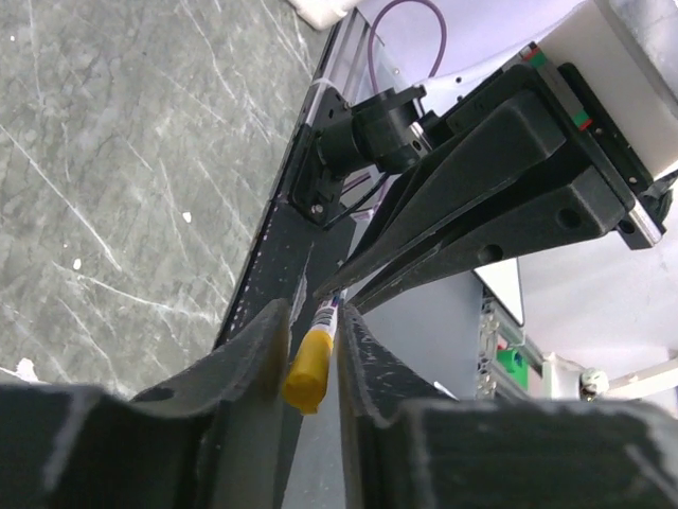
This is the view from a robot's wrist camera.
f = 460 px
What is the current distance between the fingertips and the yellow cap?
Answer:
about 2.7 cm
